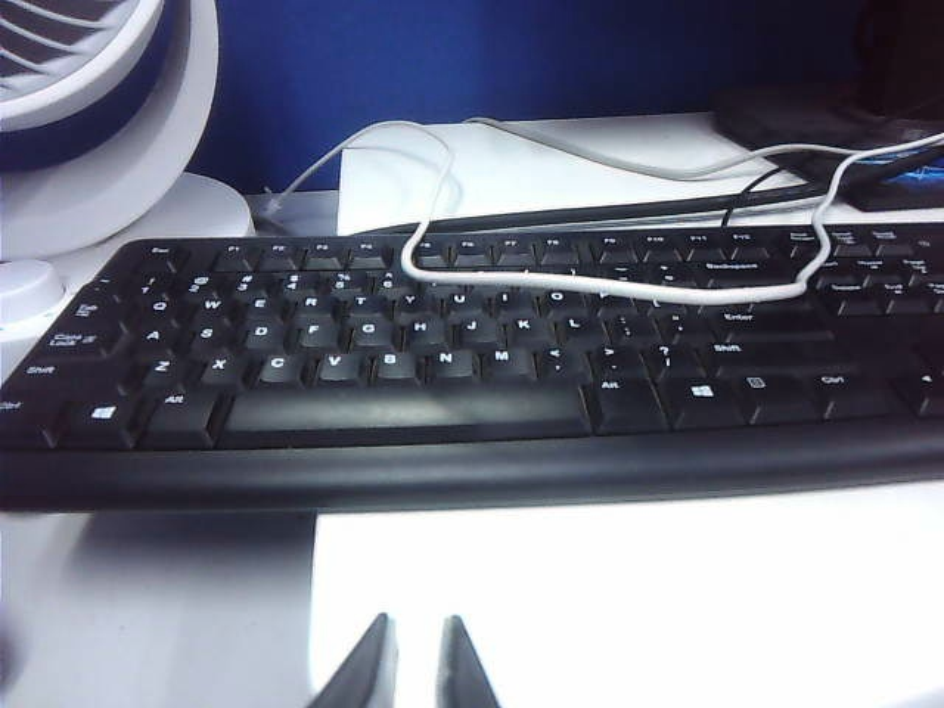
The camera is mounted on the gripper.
If the photo were rotated 180 degrees, which side would the white fan at x=103, y=133 end up on, left or right?
Right
Should a centred tool travel towards or away from the right side of the frame to grab the white fan at x=103, y=133?
Away from
